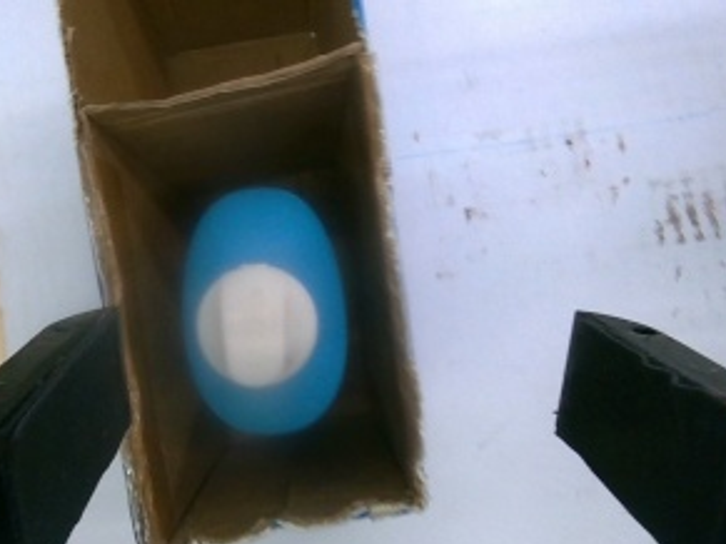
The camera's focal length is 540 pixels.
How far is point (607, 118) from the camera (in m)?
0.33
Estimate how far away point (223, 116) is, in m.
0.20
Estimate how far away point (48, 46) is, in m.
0.35
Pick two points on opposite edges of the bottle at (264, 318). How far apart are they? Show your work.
Actual size ≈ 8.0 cm
Endpoints: (264, 188), (264, 432)
Apparent size = 432 - 188 = 244 px
